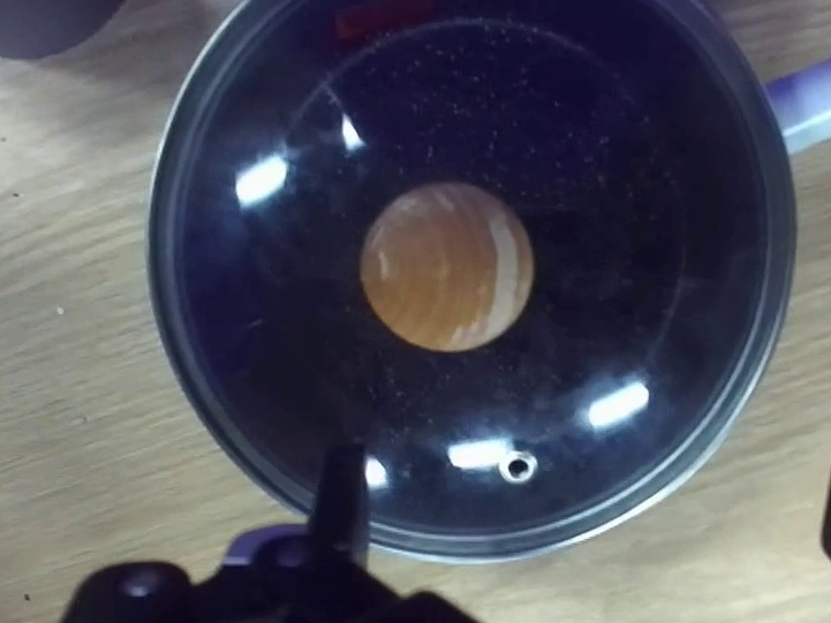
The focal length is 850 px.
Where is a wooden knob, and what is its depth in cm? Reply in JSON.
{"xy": [448, 252], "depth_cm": 17.7}
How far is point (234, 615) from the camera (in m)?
0.111
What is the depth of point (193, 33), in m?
0.293
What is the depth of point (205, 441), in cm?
31.9
